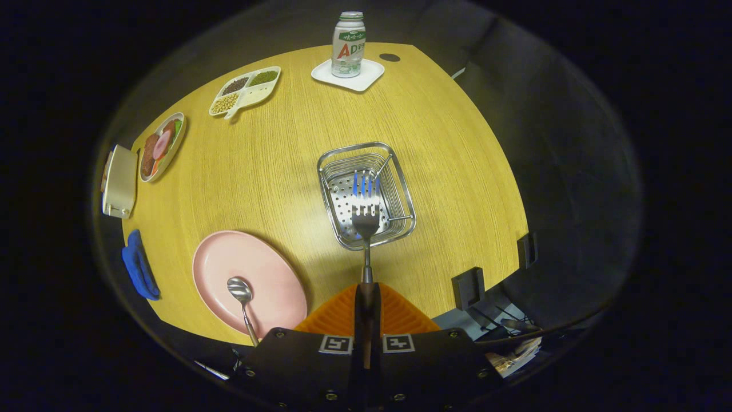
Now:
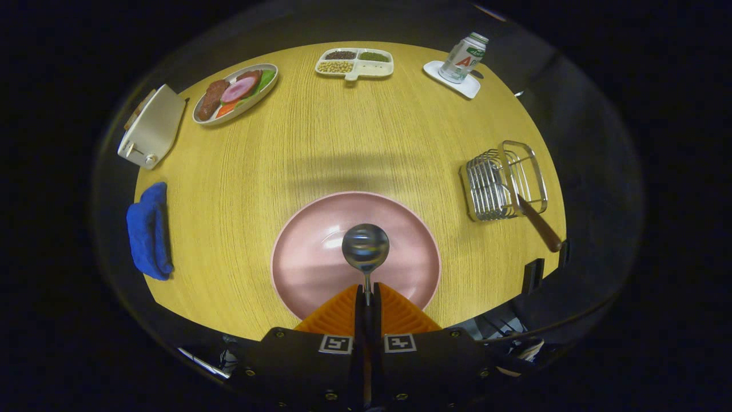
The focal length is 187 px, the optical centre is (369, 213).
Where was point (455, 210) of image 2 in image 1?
[322, 230]
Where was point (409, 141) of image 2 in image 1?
[274, 167]
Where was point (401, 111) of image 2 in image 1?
[272, 136]
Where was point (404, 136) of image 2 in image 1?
[270, 163]
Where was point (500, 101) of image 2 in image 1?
[413, 83]
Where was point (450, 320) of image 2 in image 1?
hidden
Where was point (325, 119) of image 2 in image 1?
[213, 164]
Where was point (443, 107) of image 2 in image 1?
[321, 115]
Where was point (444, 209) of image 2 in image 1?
[309, 231]
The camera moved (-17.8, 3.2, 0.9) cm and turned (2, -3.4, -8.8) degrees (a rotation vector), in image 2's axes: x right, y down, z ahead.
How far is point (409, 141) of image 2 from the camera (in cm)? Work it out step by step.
In image 1: (274, 167)
Lens distortion: too large to triangulate
Depth ≈ 26.0 cm
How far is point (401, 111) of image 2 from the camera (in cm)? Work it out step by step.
In image 1: (272, 136)
Lens distortion: too large to triangulate
Depth ≈ 26.8 cm
